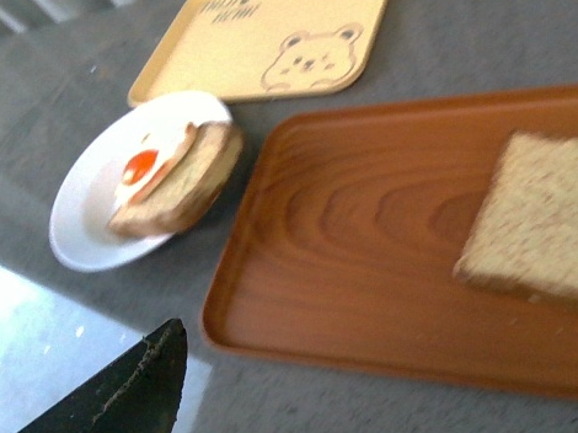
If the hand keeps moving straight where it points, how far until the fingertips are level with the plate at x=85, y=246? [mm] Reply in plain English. The forward distance from the fingertips along the tool axis to the plate at x=85, y=246 is 293mm.
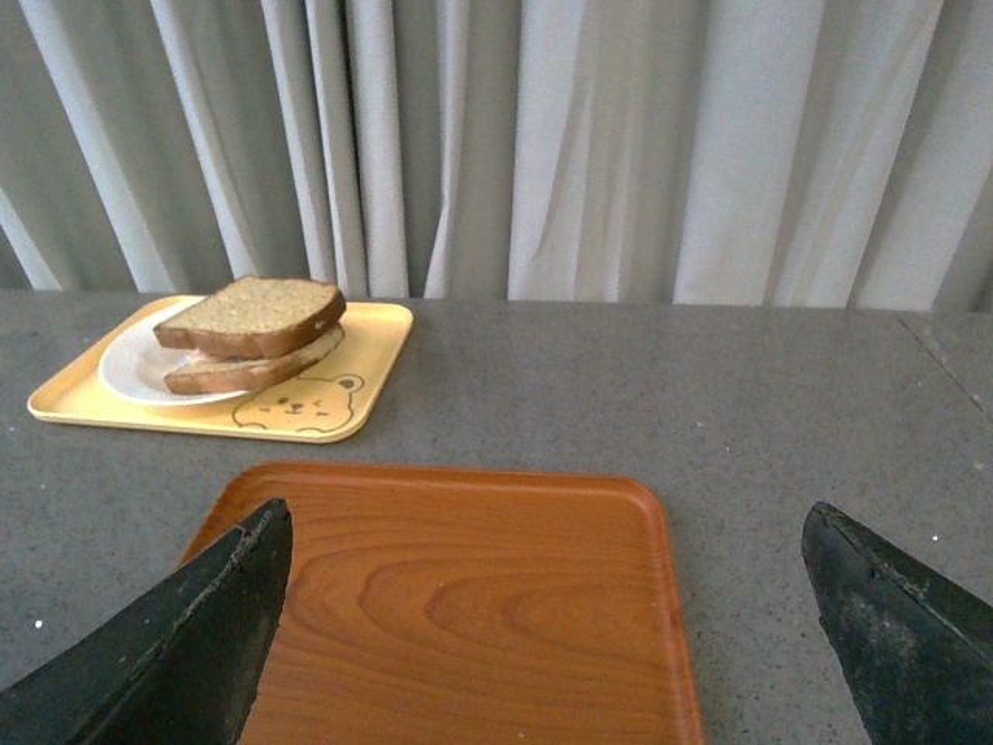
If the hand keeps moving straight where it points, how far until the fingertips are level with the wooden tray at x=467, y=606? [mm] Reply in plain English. The forward distance from the fingertips along the tool axis to the wooden tray at x=467, y=606 is 174mm.
